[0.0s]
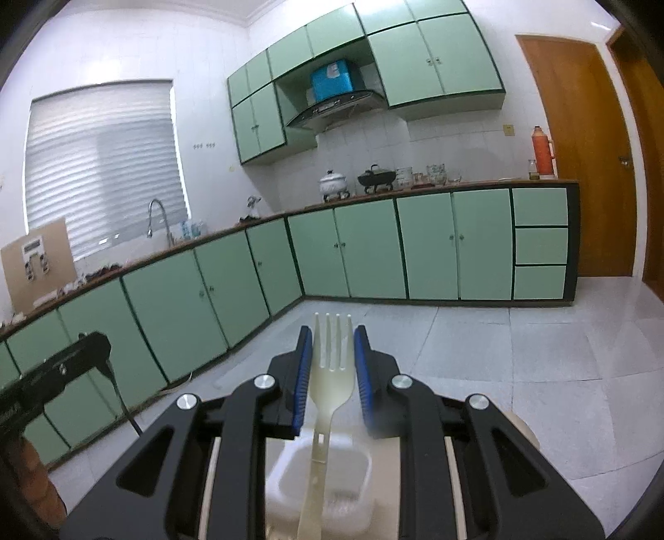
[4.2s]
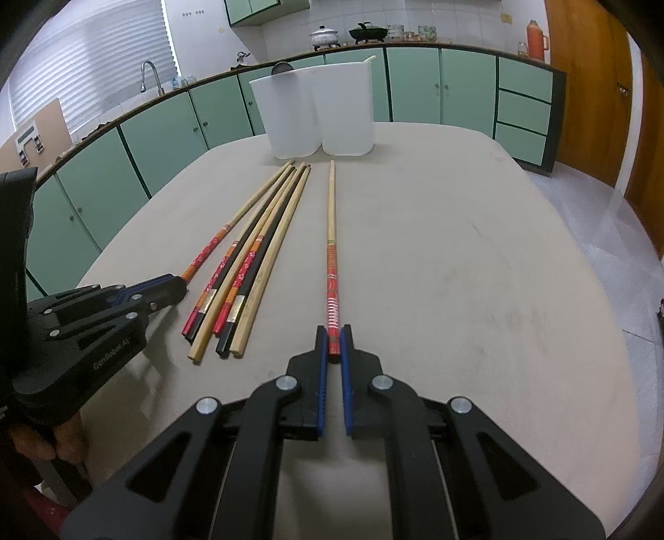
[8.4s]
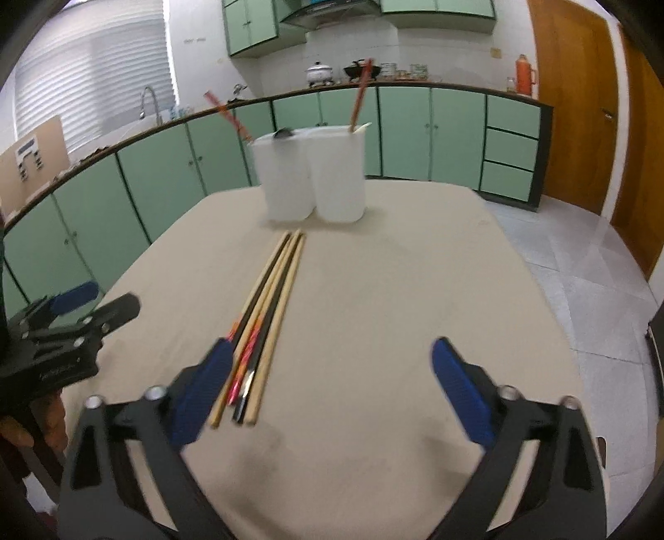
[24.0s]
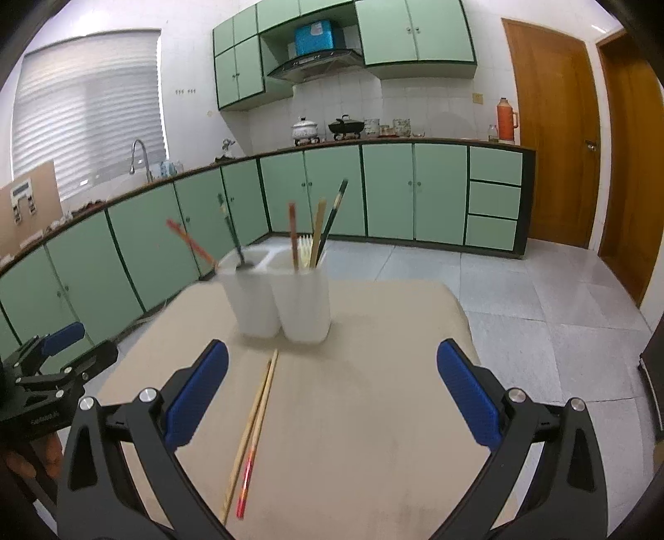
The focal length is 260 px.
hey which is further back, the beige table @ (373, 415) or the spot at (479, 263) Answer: The spot at (479, 263).
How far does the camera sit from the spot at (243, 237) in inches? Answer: About 78 in.
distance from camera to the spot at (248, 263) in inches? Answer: About 12 in.
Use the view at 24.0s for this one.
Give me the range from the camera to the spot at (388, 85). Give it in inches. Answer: About 67 in.
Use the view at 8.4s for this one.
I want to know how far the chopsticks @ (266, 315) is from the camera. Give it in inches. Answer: About 8 in.
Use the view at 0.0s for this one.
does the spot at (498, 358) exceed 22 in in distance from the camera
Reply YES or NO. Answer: YES.
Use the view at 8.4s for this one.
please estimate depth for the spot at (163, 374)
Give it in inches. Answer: About 7 in.
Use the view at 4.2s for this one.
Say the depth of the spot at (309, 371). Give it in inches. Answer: About 3 in.
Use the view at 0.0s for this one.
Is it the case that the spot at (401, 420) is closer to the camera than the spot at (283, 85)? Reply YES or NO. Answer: YES.
